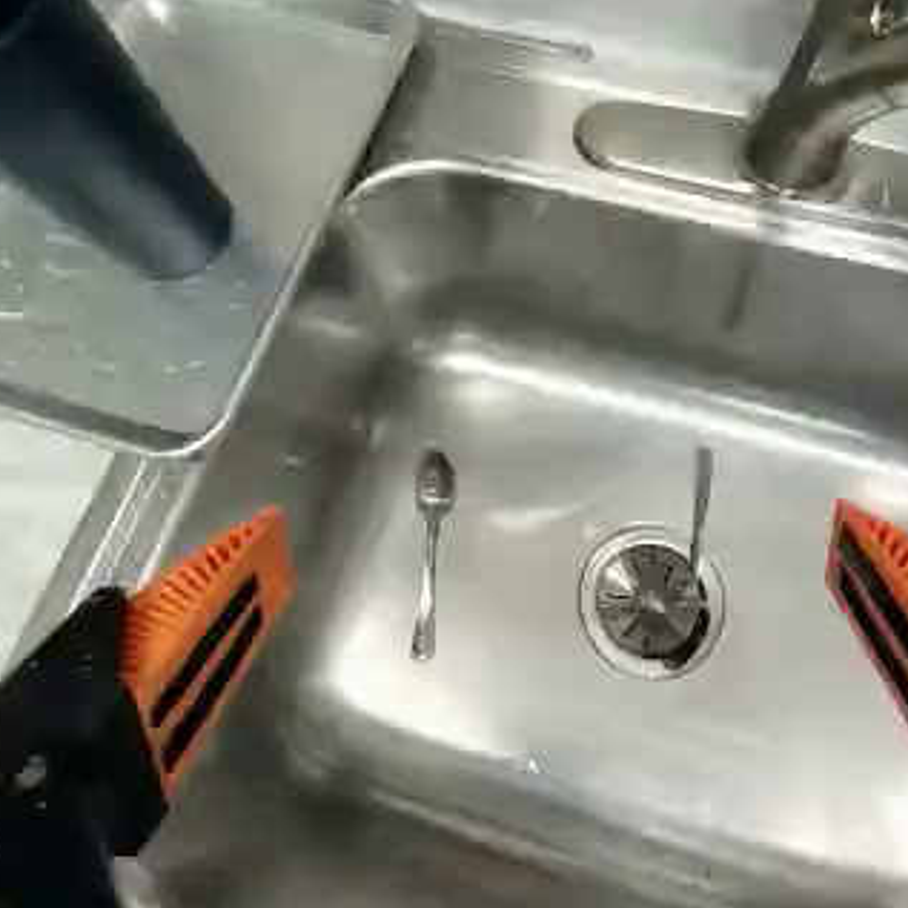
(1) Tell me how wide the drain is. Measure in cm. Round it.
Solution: 11
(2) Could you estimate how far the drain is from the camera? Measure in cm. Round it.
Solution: 52
